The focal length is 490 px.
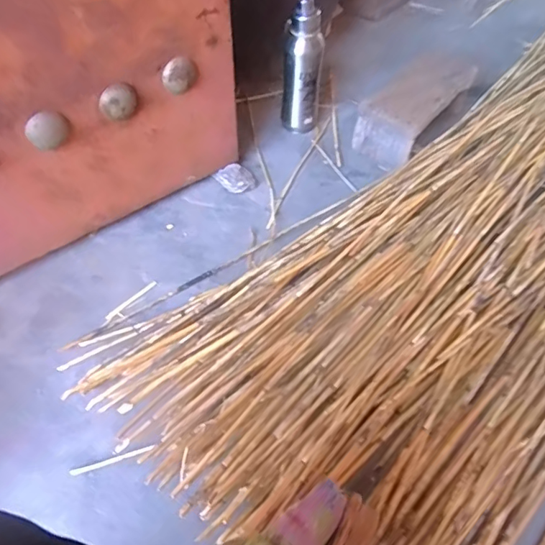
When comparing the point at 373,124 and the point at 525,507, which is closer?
the point at 525,507

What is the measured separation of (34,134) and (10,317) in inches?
13.20

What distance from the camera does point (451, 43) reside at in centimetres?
138.8

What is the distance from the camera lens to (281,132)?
1.14m

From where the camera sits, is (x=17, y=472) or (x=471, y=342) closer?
(x=17, y=472)

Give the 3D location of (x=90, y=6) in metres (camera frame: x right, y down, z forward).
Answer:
(-0.246, -0.360, 0.659)

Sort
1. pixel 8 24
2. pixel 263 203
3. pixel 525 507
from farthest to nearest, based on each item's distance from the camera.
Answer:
1. pixel 263 203
2. pixel 525 507
3. pixel 8 24

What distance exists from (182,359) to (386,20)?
120.4 centimetres

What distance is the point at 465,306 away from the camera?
808 mm

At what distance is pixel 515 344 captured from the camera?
2.646 ft

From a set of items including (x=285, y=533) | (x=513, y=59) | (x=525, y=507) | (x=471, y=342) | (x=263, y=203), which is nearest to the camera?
(x=285, y=533)

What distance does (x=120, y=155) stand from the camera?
0.84 meters

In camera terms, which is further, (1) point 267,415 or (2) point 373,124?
(2) point 373,124

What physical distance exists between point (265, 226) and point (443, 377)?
17.40 inches

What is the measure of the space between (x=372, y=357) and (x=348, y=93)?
0.77 metres

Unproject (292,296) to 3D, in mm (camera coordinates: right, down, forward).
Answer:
(32, 39, 793)

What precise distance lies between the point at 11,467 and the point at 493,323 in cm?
77.0

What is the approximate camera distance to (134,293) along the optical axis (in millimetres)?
894

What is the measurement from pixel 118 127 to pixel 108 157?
0.06 metres

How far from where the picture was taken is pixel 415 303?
80.8 cm

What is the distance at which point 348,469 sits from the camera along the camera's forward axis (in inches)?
26.50

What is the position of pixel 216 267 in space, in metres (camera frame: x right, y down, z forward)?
(-0.107, -0.009, 0.923)

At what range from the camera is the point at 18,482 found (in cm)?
68.4
